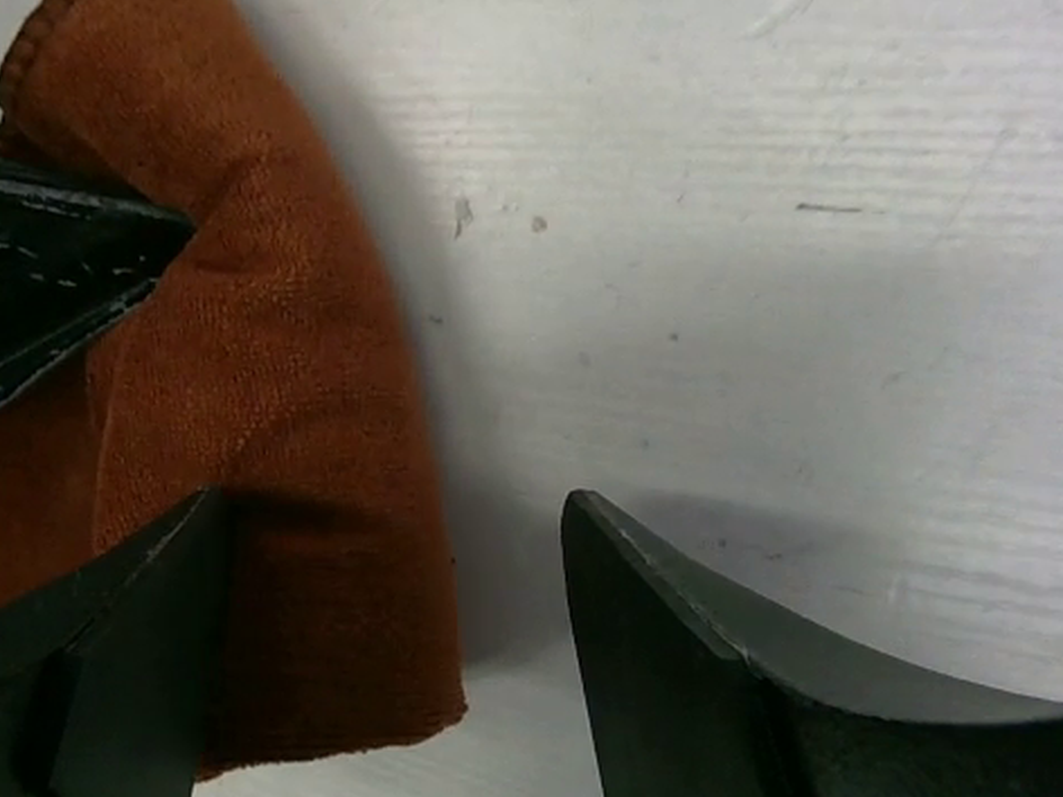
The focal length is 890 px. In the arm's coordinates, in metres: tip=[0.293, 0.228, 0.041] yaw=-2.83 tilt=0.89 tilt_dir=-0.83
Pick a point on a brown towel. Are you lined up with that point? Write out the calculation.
Brown towel: at (257, 379)
Where the gripper would land if lowered straight down: (403, 508)
Gap right in the image ≈ -0.022 m
Gap up in the image ≈ 0.023 m
Image right, in the arm's axes = (cos(yaw), sin(yaw)) = (cos(-2.83), sin(-2.83)) = (-0.952, -0.307)
Image up, in the arm's axes = (-sin(yaw), cos(yaw)) = (0.307, -0.952)
Move = gap right * image right + gap up * image up = -0.022 * (-0.952, -0.307) + 0.023 * (0.307, -0.952) = (0.028, -0.015) m
Goal = tip + move = (0.293, 0.228) + (0.028, -0.015) = (0.321, 0.213) m
Distance to move = sqrt(0.028^2 + (-0.015)^2) = 0.032 m
Lined up (within 0.02 m)? 0.032 >= 0.02, so no
